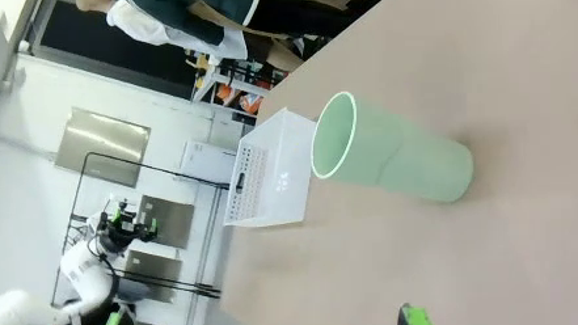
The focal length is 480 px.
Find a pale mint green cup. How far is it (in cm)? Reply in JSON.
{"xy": [366, 146], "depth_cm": 41.2}
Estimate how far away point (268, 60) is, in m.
2.753
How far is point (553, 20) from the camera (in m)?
0.391
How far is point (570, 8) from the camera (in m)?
0.368
